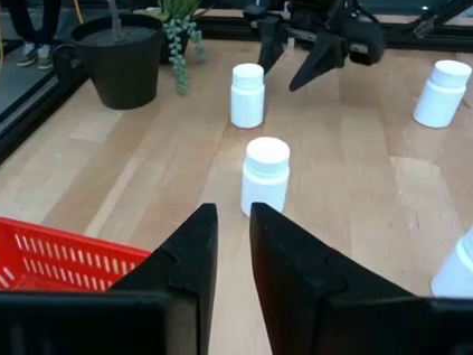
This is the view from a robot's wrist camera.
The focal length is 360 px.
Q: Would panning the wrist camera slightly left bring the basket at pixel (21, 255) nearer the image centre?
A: yes
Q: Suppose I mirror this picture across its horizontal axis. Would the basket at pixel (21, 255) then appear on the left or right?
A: left
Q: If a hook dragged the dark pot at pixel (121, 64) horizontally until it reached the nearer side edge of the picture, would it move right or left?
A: left
